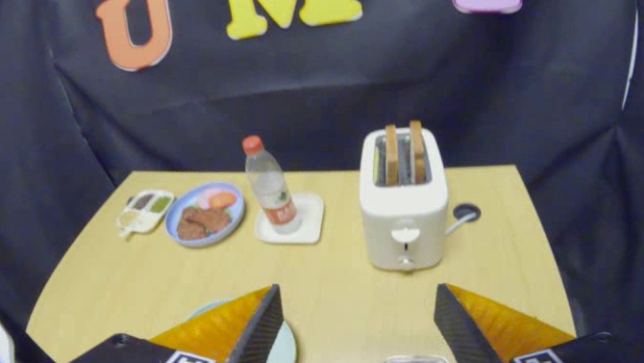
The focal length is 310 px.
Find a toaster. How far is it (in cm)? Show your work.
Pixel: (405, 194)
Edges: (361, 203), (447, 191)
Size in pixels = √((447 − 361)² + (203 − 191)²) = 87 px
Physical size ≈ 11.6 cm
Depth = focal length × physical size / size in pixels = 310 × 11.6 / 87 = 41.3 cm
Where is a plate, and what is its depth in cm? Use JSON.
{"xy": [195, 198], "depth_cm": 66.5}
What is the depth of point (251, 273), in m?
0.499
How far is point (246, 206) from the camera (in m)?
0.668
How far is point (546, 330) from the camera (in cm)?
8.2
